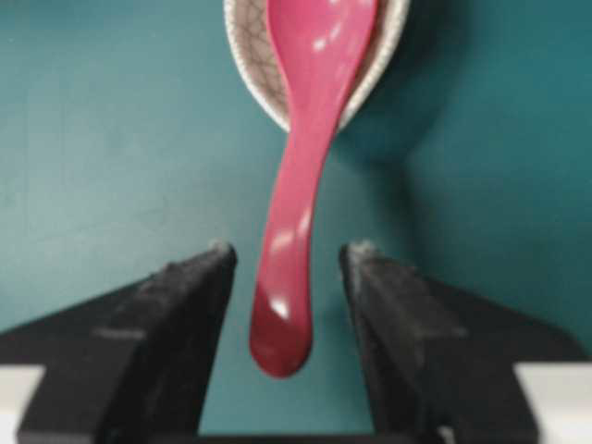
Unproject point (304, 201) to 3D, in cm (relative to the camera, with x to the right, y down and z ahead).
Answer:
(0.3, -0.8, 16.2)

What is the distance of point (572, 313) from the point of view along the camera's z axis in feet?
0.544

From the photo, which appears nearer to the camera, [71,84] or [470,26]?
[470,26]

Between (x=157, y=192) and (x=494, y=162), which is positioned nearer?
(x=494, y=162)

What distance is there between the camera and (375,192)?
0.194 metres

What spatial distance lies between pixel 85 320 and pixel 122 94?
15.8 centimetres

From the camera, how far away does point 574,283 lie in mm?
167

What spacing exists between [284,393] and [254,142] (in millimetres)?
86

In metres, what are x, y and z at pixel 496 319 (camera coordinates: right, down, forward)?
(0.033, 0.014, 0.096)

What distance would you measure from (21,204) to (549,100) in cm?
19.8

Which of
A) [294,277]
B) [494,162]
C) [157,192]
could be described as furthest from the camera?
[157,192]

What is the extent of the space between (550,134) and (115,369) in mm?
150

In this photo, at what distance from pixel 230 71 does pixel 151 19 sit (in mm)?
46

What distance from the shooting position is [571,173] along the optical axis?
0.176 metres

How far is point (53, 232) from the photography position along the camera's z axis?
231 mm

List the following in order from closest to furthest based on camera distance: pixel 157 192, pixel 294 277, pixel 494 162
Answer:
pixel 294 277
pixel 494 162
pixel 157 192

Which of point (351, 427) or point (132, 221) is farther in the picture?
point (132, 221)

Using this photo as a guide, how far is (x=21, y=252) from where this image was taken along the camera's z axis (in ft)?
0.770

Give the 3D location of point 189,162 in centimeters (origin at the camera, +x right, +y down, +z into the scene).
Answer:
(-3.7, -2.5, 21.7)

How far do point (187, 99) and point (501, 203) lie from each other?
118 millimetres

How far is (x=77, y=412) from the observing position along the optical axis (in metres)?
0.071

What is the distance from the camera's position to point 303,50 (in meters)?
0.174

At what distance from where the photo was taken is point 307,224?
0.524 ft
